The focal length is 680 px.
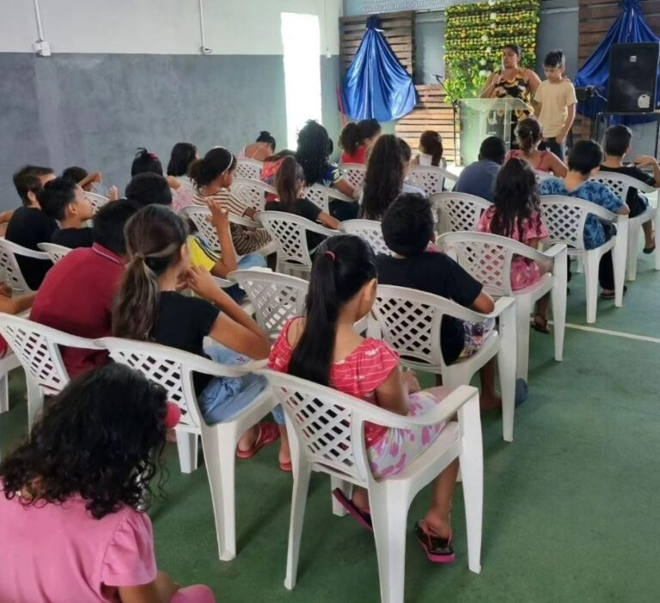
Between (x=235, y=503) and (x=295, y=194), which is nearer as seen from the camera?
(x=235, y=503)

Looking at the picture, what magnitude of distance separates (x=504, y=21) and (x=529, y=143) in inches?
184

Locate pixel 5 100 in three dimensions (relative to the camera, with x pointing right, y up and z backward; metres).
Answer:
(-2.70, 1.67, -5.70)

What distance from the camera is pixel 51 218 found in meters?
3.34

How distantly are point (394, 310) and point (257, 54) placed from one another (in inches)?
269

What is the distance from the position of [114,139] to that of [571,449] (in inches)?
220

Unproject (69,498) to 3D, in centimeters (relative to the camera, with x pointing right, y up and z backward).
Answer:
(-44, -34, -116)

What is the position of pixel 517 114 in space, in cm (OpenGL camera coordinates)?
(189, 189, -691)

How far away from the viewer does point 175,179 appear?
472cm

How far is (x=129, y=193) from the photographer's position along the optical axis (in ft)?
10.2

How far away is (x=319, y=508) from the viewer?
240 cm

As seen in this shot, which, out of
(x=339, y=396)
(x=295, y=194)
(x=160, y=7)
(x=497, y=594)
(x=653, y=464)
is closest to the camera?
(x=339, y=396)

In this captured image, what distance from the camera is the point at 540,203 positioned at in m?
3.47

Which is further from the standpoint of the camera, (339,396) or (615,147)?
(615,147)

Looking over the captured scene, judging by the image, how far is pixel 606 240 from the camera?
3947 mm

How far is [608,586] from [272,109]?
776cm

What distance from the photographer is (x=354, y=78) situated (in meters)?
9.80

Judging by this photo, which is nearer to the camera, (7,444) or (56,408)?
(56,408)

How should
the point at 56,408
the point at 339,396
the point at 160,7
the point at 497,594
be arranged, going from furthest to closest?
the point at 160,7, the point at 497,594, the point at 339,396, the point at 56,408

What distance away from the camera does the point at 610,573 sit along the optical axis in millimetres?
2020

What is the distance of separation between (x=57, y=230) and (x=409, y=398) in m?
2.11

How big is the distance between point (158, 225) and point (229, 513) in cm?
92

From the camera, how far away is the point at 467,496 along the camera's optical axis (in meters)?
2.02
